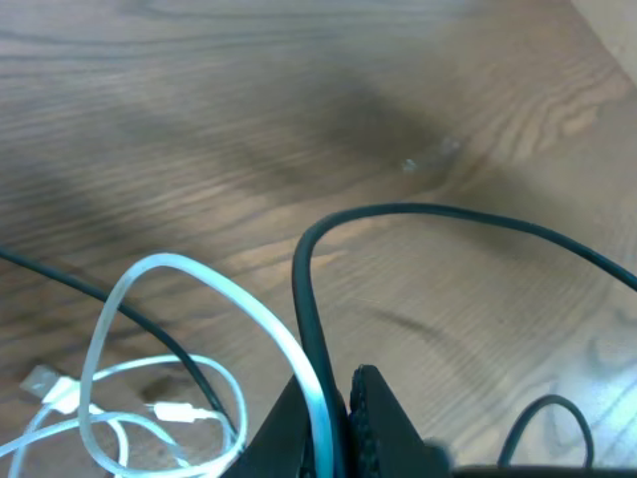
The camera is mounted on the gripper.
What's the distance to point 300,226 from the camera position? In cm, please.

31.7 cm.

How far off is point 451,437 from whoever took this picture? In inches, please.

11.6 in.

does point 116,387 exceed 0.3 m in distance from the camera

Nope.

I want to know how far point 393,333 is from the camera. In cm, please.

31.1 cm.

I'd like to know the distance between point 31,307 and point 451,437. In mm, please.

272 mm.

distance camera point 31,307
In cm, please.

23.3 cm.

